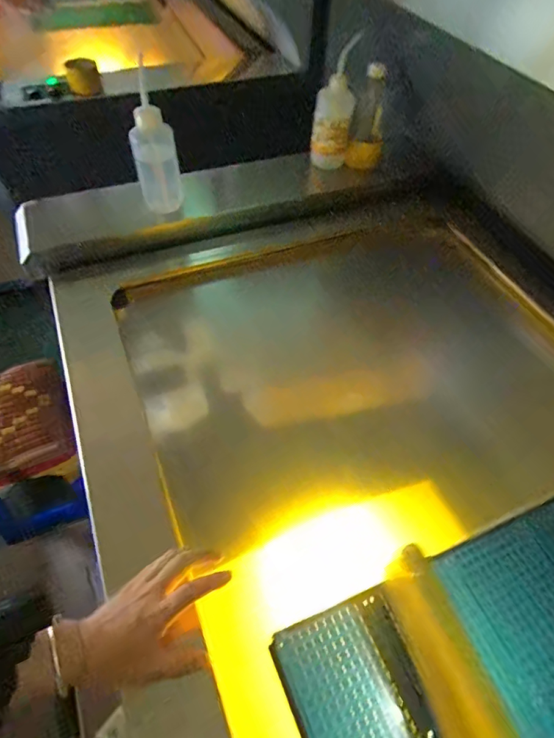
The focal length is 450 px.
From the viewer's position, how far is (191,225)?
34.97 inches

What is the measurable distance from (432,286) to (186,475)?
709 millimetres

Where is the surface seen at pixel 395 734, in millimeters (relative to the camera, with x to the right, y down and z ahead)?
(118, 366, 452)

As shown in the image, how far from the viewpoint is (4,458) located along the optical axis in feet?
3.67

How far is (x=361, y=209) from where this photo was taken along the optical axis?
0.99m

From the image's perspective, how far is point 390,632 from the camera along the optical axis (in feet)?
1.66

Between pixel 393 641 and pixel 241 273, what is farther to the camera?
pixel 241 273

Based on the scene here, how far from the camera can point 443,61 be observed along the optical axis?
92.7cm

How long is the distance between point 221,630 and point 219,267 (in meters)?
0.67

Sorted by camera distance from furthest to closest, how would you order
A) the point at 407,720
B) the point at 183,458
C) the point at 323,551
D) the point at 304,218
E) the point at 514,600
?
the point at 183,458, the point at 304,218, the point at 323,551, the point at 514,600, the point at 407,720

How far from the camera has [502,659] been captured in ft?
1.62

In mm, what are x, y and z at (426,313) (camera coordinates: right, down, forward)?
(344, -129, 1043)

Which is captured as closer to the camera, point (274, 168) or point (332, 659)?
point (332, 659)

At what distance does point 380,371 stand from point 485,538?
0.51m

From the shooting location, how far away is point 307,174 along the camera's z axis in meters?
1.05

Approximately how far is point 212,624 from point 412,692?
1.381 ft

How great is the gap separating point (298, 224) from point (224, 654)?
0.82m

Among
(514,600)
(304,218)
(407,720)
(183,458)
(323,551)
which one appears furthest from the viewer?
(183,458)

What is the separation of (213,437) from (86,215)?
534 mm

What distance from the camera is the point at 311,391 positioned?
1.06m

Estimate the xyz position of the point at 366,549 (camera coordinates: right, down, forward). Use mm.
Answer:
(163, 330, 826)

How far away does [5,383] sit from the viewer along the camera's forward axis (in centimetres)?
115.5
